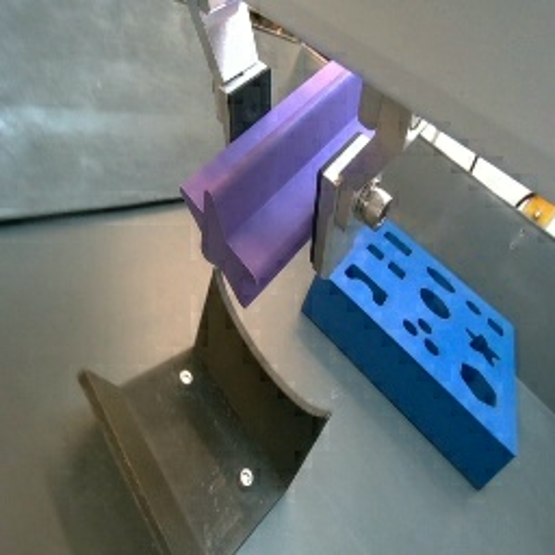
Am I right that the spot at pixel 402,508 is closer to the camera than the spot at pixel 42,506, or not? no
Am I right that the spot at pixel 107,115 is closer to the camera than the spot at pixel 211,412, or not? no
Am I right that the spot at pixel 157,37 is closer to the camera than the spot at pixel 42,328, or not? no
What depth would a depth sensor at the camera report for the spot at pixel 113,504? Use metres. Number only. 0.209
